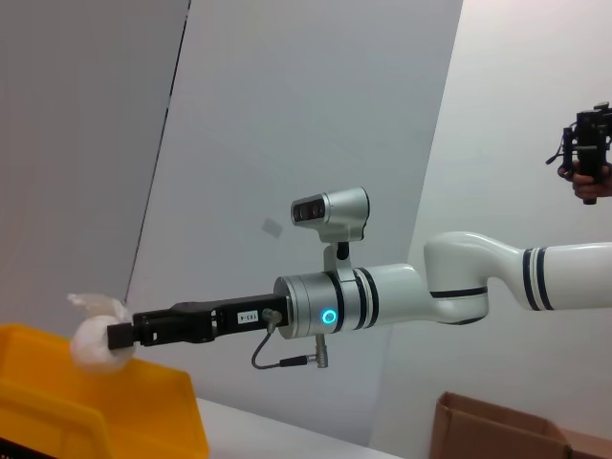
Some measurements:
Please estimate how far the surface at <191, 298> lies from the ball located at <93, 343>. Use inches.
approx 16 in

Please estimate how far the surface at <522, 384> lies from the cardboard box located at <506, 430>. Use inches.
approx 13 in

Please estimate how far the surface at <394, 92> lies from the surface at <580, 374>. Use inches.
approx 104 in

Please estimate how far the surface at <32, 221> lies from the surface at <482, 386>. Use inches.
approx 109 in

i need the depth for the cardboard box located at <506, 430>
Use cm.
I'd say 275 cm.

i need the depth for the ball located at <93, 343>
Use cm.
Looks like 49 cm.

